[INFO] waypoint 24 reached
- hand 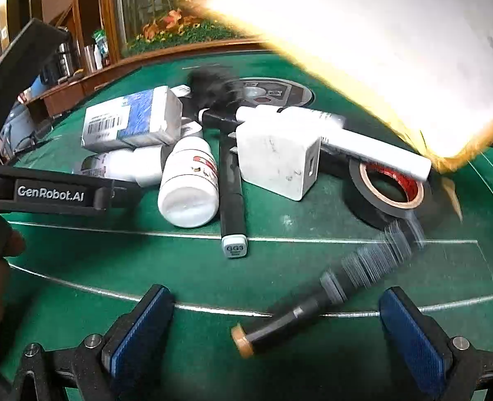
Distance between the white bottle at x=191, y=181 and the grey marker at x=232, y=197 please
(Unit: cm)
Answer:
2.6 cm.
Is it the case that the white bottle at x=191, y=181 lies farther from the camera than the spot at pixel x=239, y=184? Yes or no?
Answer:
No.
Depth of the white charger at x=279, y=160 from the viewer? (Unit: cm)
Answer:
14.8 cm.
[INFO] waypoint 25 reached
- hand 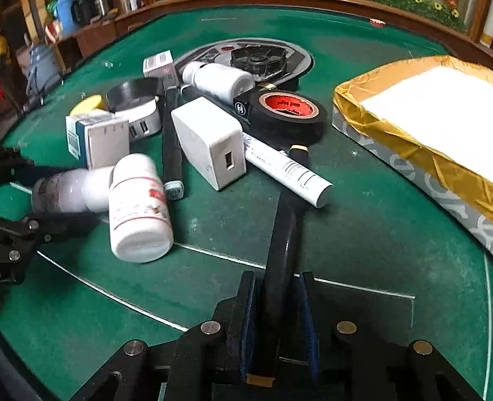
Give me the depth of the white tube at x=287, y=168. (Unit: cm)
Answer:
13.5 cm.
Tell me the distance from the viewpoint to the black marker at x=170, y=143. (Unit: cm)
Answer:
18.0 cm.
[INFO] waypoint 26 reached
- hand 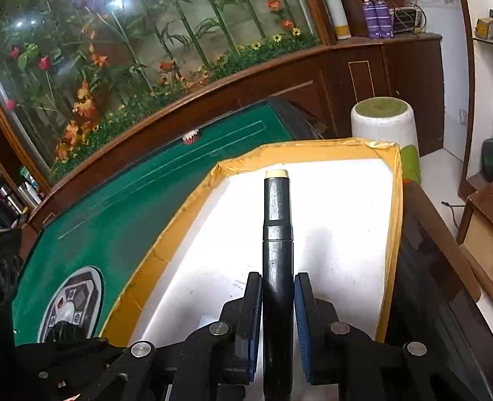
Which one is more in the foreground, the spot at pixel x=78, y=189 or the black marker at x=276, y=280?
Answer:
The black marker at x=276, y=280.
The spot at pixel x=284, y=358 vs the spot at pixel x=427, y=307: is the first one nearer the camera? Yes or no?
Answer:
Yes.
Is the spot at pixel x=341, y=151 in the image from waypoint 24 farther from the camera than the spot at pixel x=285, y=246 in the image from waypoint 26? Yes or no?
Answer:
Yes.
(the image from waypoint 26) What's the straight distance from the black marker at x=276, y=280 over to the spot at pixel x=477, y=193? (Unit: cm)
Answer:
85.2 cm.
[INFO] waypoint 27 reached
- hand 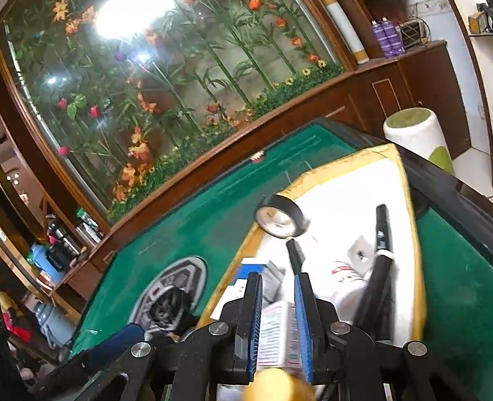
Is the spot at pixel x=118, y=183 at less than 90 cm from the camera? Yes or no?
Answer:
No.
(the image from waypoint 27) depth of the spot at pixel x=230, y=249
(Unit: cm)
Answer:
39.6 cm.
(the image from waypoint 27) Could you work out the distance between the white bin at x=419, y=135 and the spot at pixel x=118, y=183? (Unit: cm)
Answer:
169.8 cm.
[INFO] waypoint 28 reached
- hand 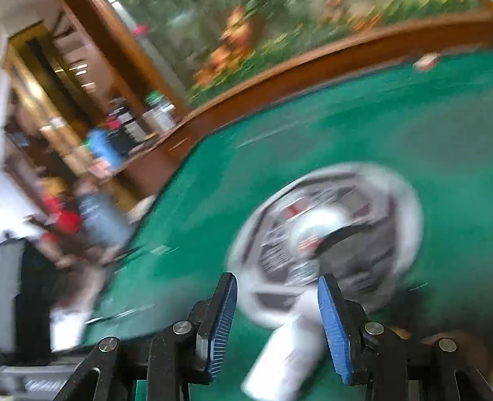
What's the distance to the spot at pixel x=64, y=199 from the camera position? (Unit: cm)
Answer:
262.9 cm.
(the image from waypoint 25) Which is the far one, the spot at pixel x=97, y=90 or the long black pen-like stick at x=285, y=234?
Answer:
The spot at pixel x=97, y=90.
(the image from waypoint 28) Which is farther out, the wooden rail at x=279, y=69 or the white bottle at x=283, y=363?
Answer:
The wooden rail.
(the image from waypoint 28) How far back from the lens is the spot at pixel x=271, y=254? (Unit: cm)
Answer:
24.9 cm.
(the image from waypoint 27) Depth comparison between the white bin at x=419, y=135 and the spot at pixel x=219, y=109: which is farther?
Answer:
The spot at pixel x=219, y=109.
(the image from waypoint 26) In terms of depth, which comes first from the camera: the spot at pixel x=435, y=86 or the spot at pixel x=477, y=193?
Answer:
The spot at pixel x=477, y=193.
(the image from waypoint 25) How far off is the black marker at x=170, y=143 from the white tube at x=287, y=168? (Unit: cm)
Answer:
9.4 cm.
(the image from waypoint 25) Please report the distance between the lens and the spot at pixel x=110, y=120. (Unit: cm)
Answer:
15.8 cm.
